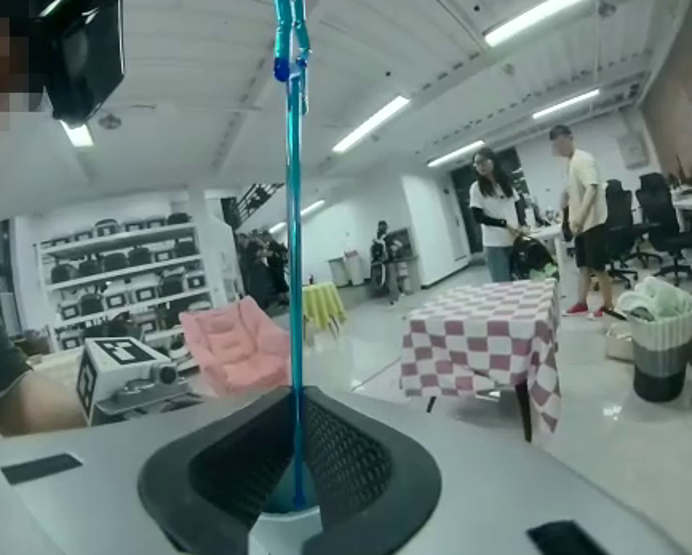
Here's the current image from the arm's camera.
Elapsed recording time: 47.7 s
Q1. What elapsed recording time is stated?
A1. The stated elapsed recording time is 47.7 s.

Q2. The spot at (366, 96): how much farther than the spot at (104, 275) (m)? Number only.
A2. 0.64

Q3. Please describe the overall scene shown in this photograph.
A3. The photograph shows a bright, open indoor workspace with white walls, ceiling lights and a glossy pale floor, seen from behind a dark gripper holding a thin blue rod. Furniture and laden shelves are arranged around the room. Several people are present, including two standing on the right.

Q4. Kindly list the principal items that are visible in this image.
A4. Visible items include a blue rod, a dark gripper, a pink armchair, tables with cloths, shelves, office chairs and a bin.

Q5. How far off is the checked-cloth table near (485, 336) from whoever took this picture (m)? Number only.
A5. 0.89

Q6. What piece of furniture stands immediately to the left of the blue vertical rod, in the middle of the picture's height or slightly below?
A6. It is a padded armchair.

